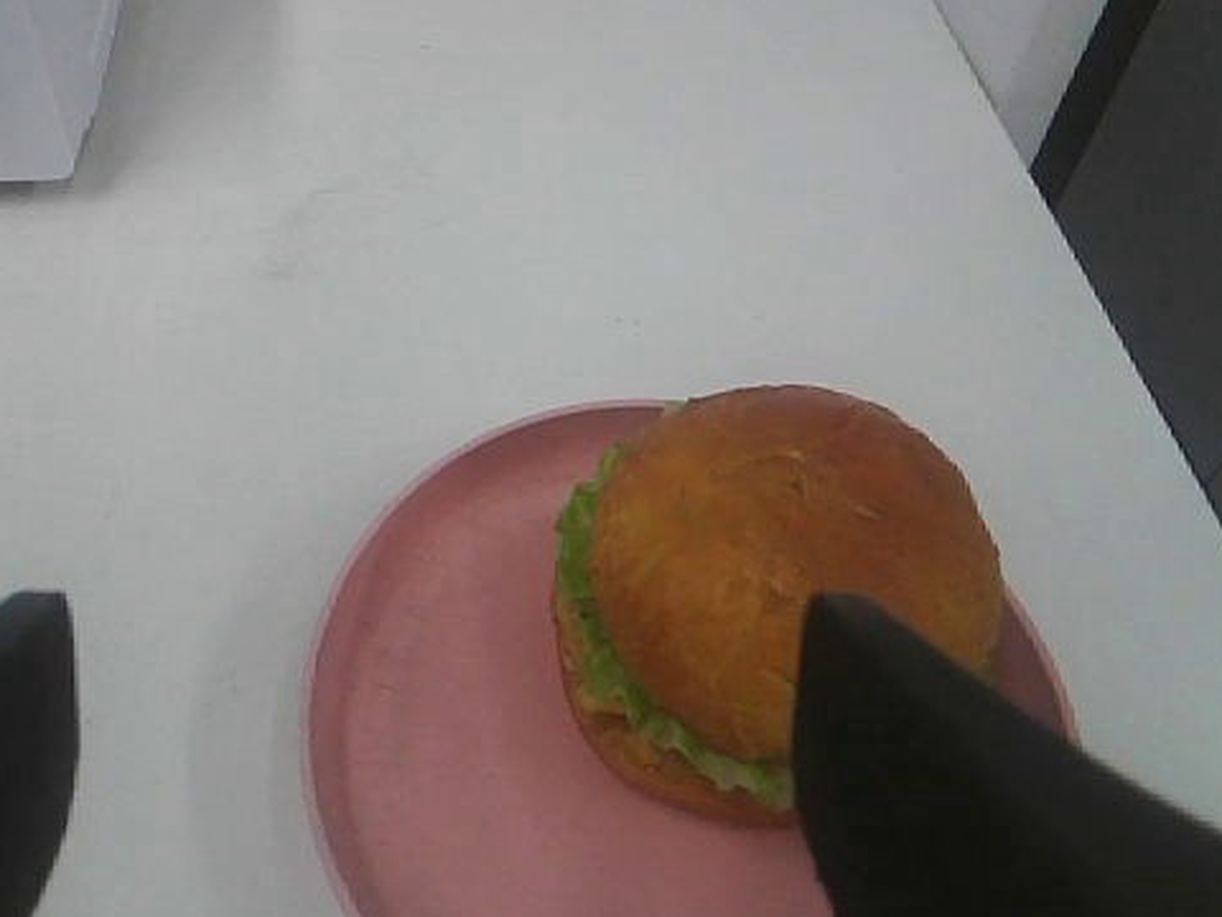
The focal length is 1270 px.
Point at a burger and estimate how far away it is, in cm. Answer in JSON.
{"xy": [772, 589], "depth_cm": 29.2}
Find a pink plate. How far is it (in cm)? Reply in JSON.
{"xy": [441, 808], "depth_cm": 35.3}
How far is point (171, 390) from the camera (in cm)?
46.4
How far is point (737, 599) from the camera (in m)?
0.294
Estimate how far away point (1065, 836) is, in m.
0.079
